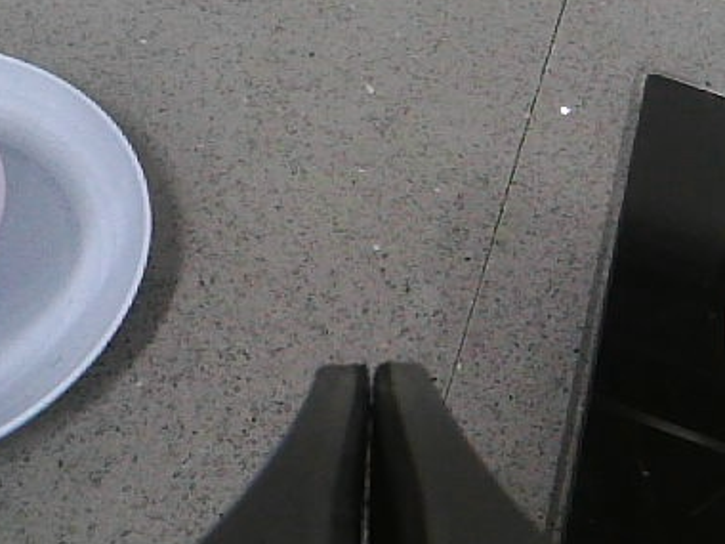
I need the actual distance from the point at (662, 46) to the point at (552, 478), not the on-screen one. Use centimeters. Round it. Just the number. 30
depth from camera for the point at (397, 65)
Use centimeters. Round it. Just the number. 53
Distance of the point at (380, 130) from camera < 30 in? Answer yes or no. Yes
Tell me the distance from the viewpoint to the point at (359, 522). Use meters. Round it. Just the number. 0.09
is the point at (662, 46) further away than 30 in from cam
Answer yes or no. No
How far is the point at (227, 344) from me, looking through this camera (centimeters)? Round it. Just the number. 41
